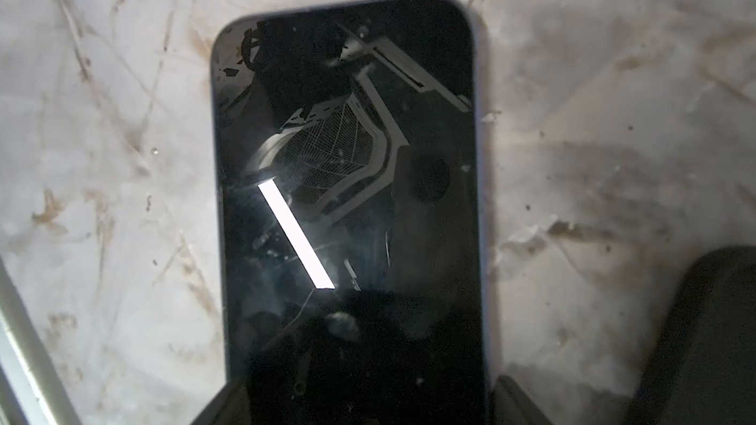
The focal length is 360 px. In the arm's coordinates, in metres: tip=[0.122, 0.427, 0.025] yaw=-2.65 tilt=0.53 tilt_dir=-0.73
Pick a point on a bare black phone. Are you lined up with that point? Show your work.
Bare black phone: pixel (346, 152)
Spot straight below the gripper: (369, 390)
Offset right in the image ~ -0.005 m
Offset up in the image ~ 0.061 m
Image right, in the arm's axes = (cos(yaw), sin(yaw)) = (cos(-2.65), sin(-2.65)) = (-0.882, -0.472)
Image up, in the arm's axes = (-sin(yaw), cos(yaw)) = (0.472, -0.882)
Move = offset right * image right + offset up * image up = -0.005 * (-0.882, -0.472) + 0.061 * (0.472, -0.882) = (0.033, -0.051) m
Target = tip + move = (0.122, 0.427) + (0.033, -0.051) = (0.155, 0.376) m
Length of the move = sqrt(0.033**2 + (-0.051)**2) = 0.061 m
Lined up (within 0.02 m)? 0.061 >= 0.02, so no
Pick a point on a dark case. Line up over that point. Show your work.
Dark case: pixel (754, 374)
Spot straight below the gripper: (369, 390)
Offset right in the image ~ 0.092 m
Offset up in the image ~ 0.009 m
Image right, in the arm's axes = (cos(yaw), sin(yaw)) = (cos(-2.65), sin(-2.65)) = (-0.882, -0.472)
Image up, in the arm's axes = (-sin(yaw), cos(yaw)) = (0.472, -0.882)
Move = offset right * image right + offset up * image up = 0.092 * (-0.882, -0.472) + 0.009 * (0.472, -0.882) = (-0.077, -0.051) m
Target = tip + move = (0.122, 0.427) + (-0.077, -0.051) = (0.045, 0.376) m
Length of the move = sqrt((-0.077)**2 + (-0.051)**2) = 0.092 m
Lined up already (within 0.02 m)? 0.092 >= 0.02, so no
